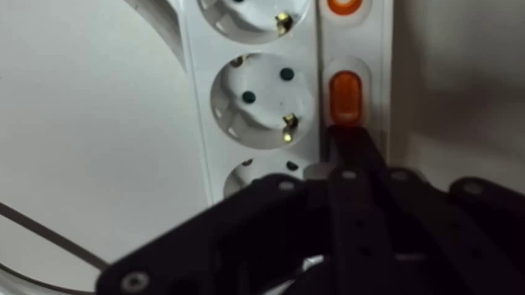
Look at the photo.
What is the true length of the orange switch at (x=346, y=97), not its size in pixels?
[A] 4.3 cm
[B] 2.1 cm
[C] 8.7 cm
B
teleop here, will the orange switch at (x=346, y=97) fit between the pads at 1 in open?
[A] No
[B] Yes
B
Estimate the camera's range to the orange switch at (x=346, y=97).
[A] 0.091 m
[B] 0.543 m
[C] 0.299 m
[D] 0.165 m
D
